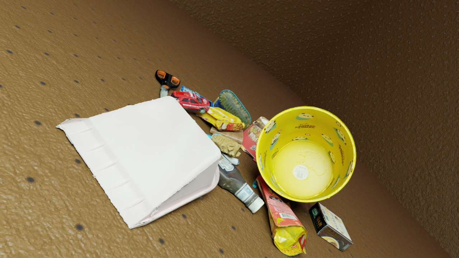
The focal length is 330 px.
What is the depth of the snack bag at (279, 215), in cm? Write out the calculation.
Endpoints: (261, 176), (283, 254)
Real size ~ 19.3 cm
Apparent size = sqrt((283 - 261)**2 + (254 - 176)**2) = 81 px
Depth = focal length * real size / apparent size = 330 * 19.3 / 81 = 78.6 cm
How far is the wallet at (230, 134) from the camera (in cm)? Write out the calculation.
Endpoints: (211, 127), (243, 138)
Real size ~ 10.3 cm
Apparent size = sqrt((243 - 211)**2 + (138 - 127)**2) = 34 px
Depth = focal length * real size / apparent size = 330 * 10.3 / 34 = 100.0 cm
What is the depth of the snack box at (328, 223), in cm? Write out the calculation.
Endpoints: (309, 211), (352, 243)
Real size ~ 15.9 cm
Apparent size = sqrt((352 - 309)**2 + (243 - 211)**2) = 54 px
Depth = focal length * real size / apparent size = 330 * 15.9 / 54 = 97.2 cm
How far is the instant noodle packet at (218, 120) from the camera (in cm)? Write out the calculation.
Endpoints: (197, 113), (245, 126)
Real size ~ 15.0 cm
Apparent size = sqrt((245 - 197)**2 + (126 - 113)**2) = 50 px
Depth = focal length * real size / apparent size = 330 * 15.0 / 50 = 99.0 cm
